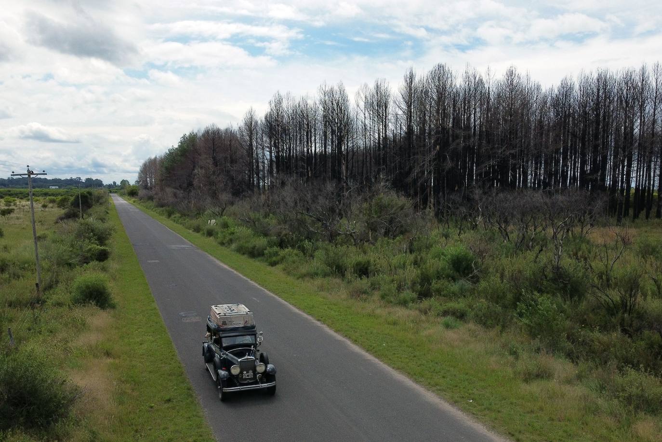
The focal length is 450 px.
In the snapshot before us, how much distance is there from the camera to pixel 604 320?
41.4ft

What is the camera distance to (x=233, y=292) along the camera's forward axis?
727 inches

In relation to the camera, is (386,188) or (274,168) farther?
(274,168)

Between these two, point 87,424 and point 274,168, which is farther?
point 274,168

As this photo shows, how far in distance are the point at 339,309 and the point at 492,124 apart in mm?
39845

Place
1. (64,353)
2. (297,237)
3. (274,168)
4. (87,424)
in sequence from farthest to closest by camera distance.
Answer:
(274,168) → (297,237) → (64,353) → (87,424)

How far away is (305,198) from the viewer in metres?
32.0

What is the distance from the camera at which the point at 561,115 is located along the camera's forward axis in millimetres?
50688

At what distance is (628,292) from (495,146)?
3556 centimetres

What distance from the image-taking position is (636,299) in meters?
12.8

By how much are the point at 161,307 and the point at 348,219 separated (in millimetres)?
12336

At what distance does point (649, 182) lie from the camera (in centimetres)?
4341

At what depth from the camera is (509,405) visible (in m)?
8.58

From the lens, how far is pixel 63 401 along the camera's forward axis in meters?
7.42

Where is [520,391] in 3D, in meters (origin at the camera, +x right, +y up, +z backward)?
(3.86, -3.47, -9.11)

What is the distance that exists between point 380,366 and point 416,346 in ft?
5.55

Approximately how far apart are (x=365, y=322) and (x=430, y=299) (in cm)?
348

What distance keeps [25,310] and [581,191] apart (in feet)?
131

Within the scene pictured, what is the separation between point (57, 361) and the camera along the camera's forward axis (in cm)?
983

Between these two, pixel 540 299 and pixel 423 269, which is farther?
pixel 423 269

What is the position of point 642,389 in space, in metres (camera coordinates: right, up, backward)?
(5.94, -3.21, -8.50)

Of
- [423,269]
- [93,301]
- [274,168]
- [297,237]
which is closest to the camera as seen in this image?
[93,301]

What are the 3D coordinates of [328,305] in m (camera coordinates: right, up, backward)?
(-0.08, -3.08, -16.34)
